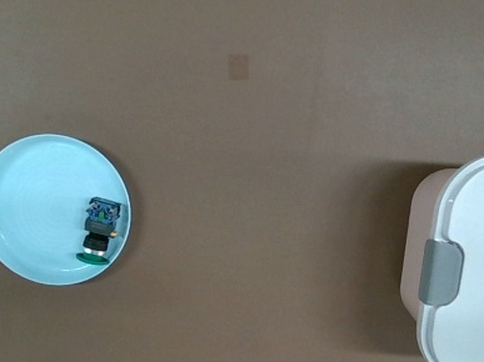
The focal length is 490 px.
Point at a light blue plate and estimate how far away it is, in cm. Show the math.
Location: (38, 187)
Endpoints: (53, 135), (53, 283)
Apparent size = 283 - 135 = 148 px
Real size ≈ 18.3 cm
Depth = focal length × real size / apparent size = 490 × 18.3 / 148 = 60.6 cm
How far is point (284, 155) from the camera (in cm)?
59.8
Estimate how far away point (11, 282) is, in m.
0.619
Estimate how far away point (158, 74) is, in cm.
57.4
